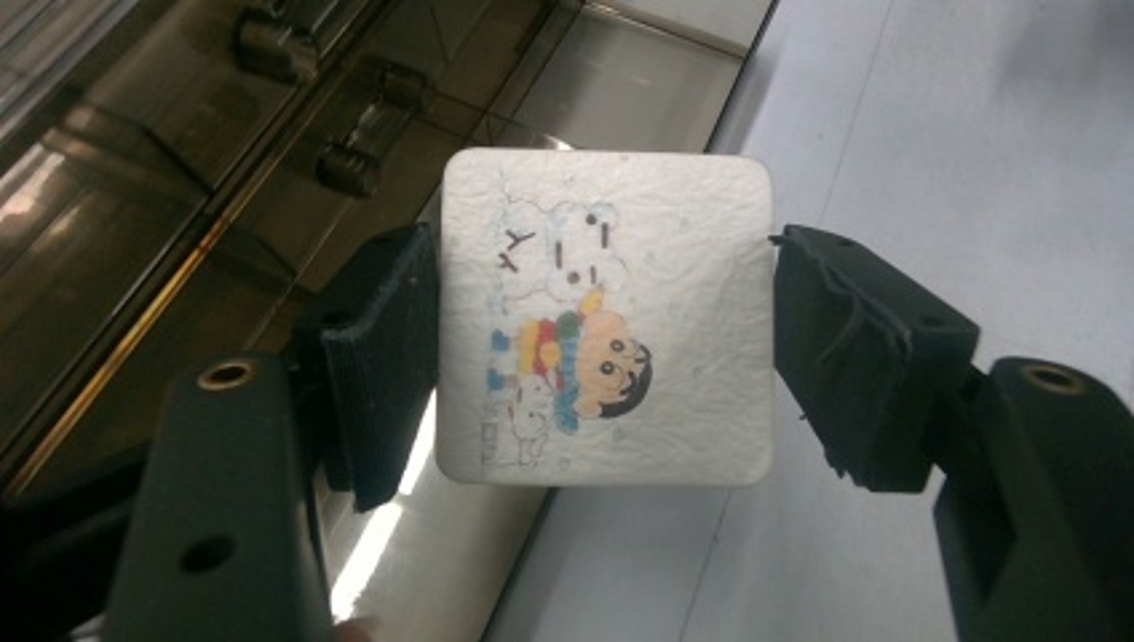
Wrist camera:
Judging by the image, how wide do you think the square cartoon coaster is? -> About 2.4 inches.
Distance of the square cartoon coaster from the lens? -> About 4.1 inches.
